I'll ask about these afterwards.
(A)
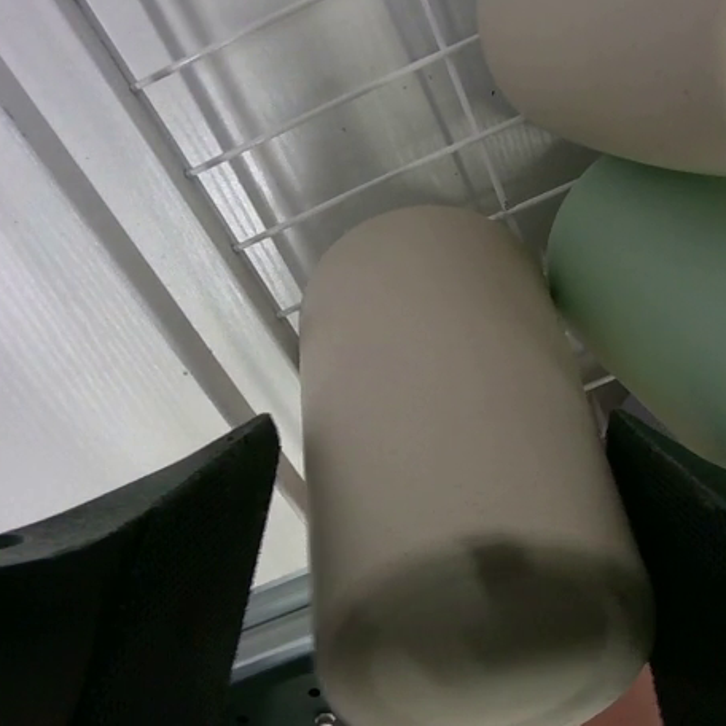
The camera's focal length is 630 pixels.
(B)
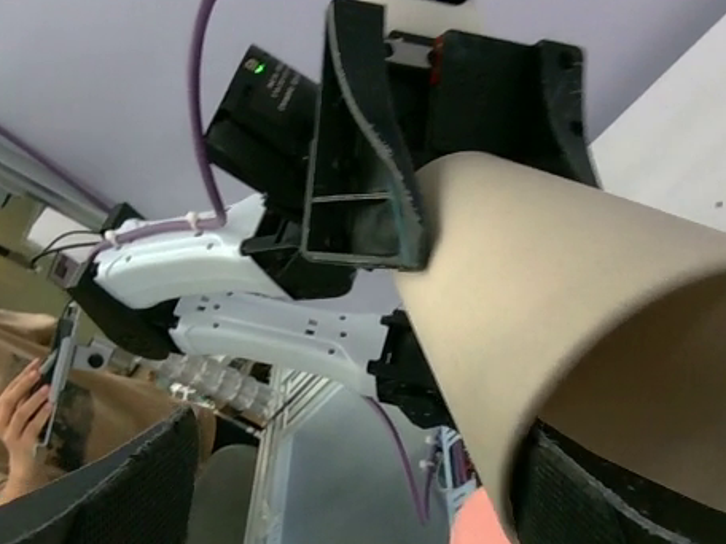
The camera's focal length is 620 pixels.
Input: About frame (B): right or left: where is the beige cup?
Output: right
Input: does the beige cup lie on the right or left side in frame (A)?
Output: right
